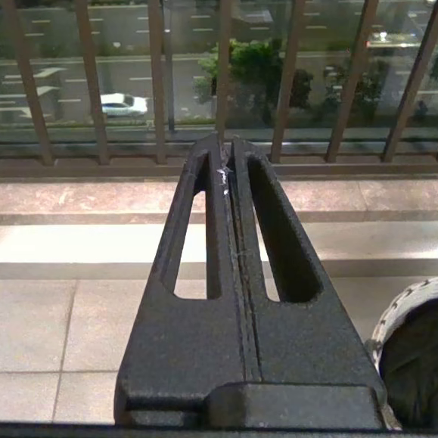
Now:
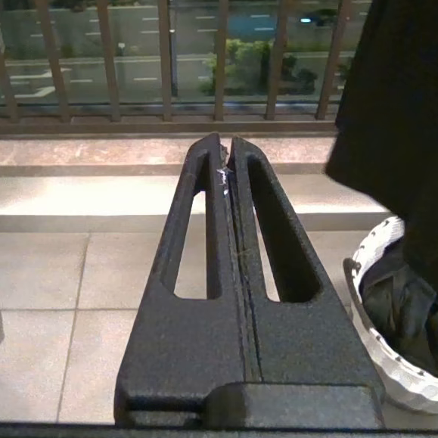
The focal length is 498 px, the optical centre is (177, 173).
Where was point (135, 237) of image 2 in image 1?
[127, 284]
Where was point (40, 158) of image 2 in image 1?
[20, 205]
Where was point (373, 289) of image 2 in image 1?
[396, 374]
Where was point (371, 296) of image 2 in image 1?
[395, 383]
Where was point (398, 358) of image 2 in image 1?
out of view
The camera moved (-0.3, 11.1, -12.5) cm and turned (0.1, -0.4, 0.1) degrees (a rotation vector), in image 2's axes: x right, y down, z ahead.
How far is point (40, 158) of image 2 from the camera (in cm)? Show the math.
Same point in image 1: (20, 205)
Lens distortion: small
With the camera's turn undone = (20, 205) rotated by (-0.1, 0.4, -0.1) degrees = (24, 206)
Disparity in y = 206 - 158 = 48 px
Pixels from centre = 206 - 173 = 33 px
Depth = (focal length * move down - pixels from centre * move ahead) / disparity = (498 * 11.1 - 33 * (-12.5)) / 48 = (5527.8 - (-412.5)) / 48 = 5940.3 / 48 = 123.8 cm
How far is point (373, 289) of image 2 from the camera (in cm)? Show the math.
Same point in image 1: (396, 374)
Lens distortion: small
With the camera's turn undone = (396, 374) rotated by (-0.1, 0.4, -0.1) degrees = (401, 375)
Disparity in y = 375 - 289 = 86 px
Pixels from centre = 375 - 173 = 202 px
Depth = (focal length * move down - pixels from centre * move ahead) / disparity = (498 * 11.1 - 202 * (-12.5)) / 86 = (5527.8 - (-2525)) / 86 = 8052.8 / 86 = 93.6 cm
